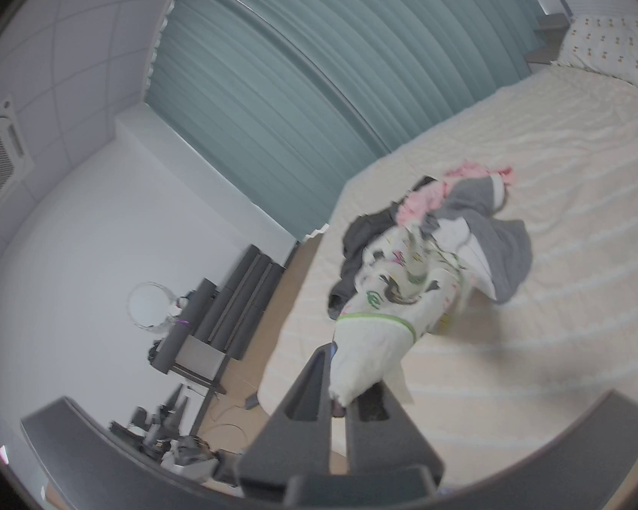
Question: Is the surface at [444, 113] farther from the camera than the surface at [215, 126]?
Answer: no

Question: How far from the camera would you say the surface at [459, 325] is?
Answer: 0.32 m

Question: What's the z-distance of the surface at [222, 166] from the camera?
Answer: 2.07 m

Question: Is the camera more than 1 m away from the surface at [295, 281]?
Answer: yes

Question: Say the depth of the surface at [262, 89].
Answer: 1.29 m

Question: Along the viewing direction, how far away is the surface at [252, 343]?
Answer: 1.94 m

